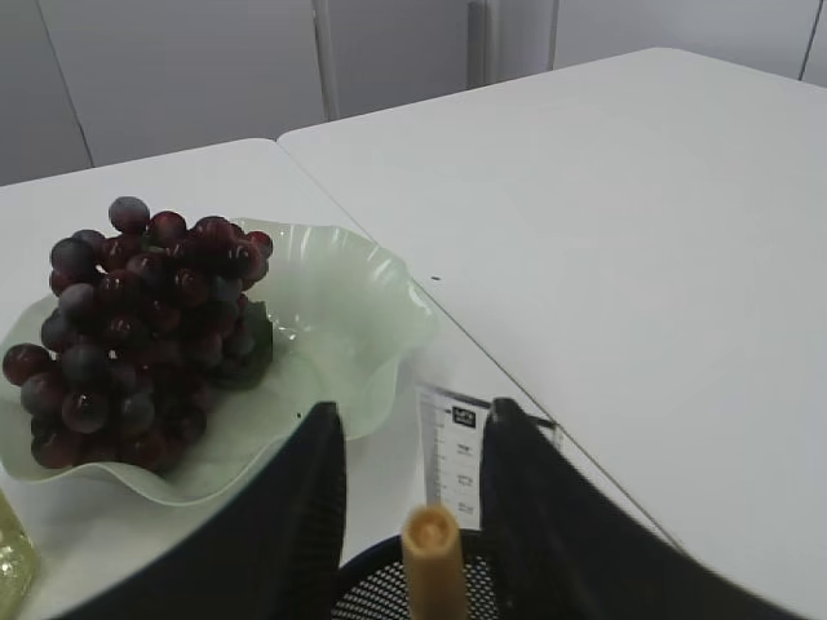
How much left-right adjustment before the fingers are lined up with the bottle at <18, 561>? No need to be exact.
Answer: 160 mm left
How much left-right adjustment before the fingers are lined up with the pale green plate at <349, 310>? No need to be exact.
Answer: 33 mm left
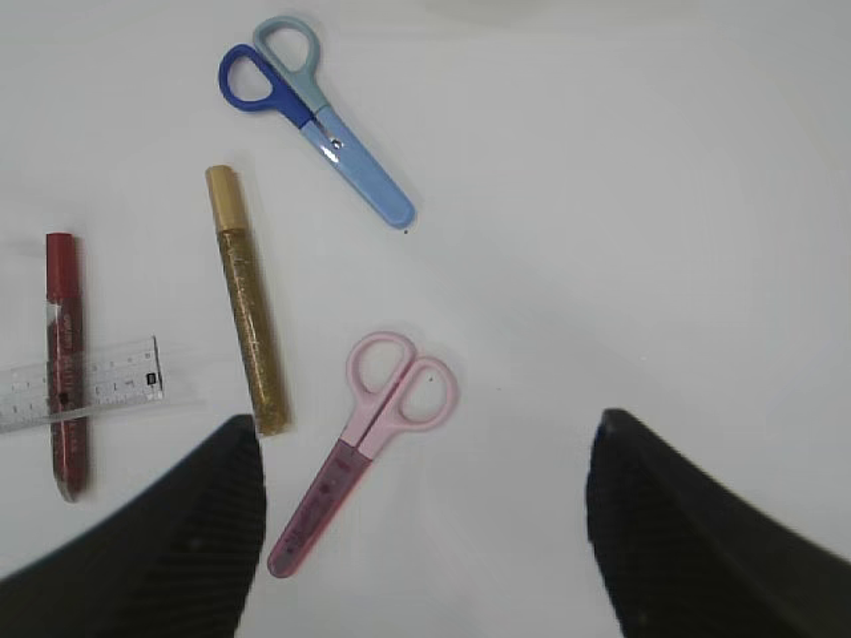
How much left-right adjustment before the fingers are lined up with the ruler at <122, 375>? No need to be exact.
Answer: 134 mm left
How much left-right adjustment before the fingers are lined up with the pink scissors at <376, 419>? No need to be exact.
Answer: 18 mm left
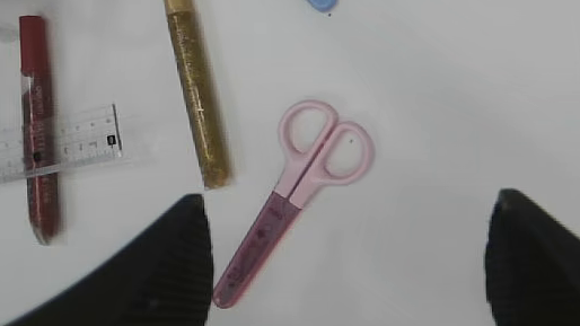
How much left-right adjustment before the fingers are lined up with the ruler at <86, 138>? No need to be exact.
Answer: 136 mm left
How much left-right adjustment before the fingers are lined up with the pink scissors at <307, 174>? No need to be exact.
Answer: 18 mm left
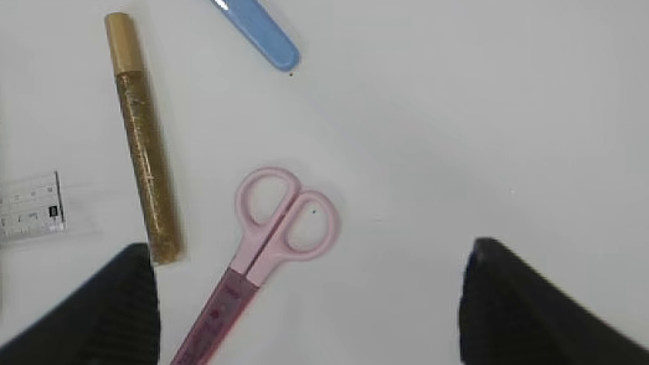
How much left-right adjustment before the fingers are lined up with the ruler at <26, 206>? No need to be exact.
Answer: 134 mm left
